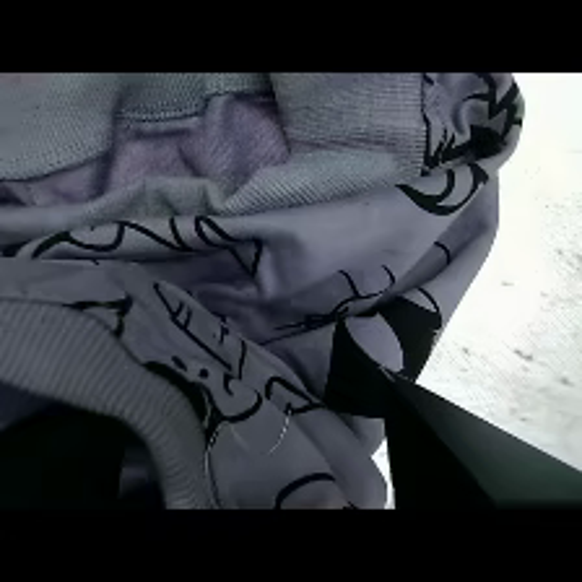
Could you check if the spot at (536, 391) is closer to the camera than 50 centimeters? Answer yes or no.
Yes

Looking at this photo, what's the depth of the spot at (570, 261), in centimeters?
23.1

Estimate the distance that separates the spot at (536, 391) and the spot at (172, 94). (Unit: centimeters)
18.7

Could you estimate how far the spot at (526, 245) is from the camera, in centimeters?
23.2

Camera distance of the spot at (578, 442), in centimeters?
25.0

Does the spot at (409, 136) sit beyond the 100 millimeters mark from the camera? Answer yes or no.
Yes

